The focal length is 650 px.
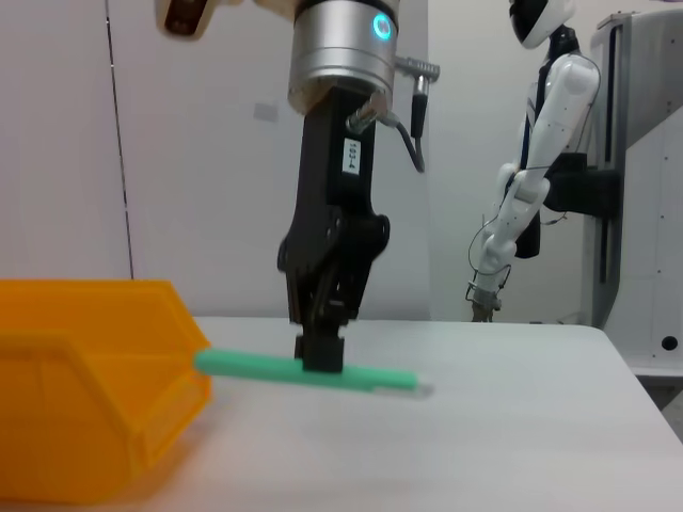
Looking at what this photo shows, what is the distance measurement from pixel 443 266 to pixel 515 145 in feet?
1.679

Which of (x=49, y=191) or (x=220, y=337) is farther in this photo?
(x=49, y=191)

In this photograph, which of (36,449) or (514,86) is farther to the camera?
(514,86)

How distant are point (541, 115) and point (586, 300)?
613 mm

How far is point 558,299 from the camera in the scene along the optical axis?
239.0 centimetres

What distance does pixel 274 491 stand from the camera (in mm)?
429

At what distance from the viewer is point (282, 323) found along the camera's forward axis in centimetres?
80.3

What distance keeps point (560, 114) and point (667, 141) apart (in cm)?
32.0

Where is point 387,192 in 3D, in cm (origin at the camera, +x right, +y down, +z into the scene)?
(6.6, -8.2, 80.7)

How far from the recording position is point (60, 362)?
1.271 ft

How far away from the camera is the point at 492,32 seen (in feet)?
7.499

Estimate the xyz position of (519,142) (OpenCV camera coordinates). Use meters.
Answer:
(0.588, -0.371, 2.082)

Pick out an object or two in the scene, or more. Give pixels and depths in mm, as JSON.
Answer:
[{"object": "knife", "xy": [303, 374], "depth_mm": 389}]

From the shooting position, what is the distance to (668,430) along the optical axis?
0.494 metres

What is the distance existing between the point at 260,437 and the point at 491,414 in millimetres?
186

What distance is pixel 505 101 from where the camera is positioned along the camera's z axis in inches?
91.41

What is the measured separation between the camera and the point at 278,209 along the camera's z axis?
833 millimetres

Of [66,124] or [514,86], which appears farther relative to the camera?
[514,86]
